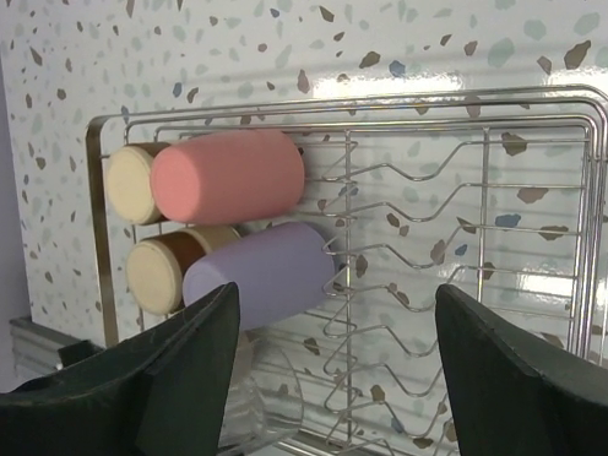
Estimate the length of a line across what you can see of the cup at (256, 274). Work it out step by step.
Actual size: about 6.6 cm
Edges: (242, 239), (275, 321)
Size in the image = sqrt((275 - 242)^2 + (321 - 239)^2) = 88 px
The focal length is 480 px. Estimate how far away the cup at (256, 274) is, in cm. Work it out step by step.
Distance = focal length * actual size / size in the image = 480 * 6.6 / 88 = 36.0 cm
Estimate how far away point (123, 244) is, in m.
0.586
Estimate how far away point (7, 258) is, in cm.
72.8
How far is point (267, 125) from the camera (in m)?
0.450
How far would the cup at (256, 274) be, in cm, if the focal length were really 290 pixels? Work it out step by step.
Distance = focal length * actual size / size in the image = 290 * 6.6 / 88 = 21.8 cm
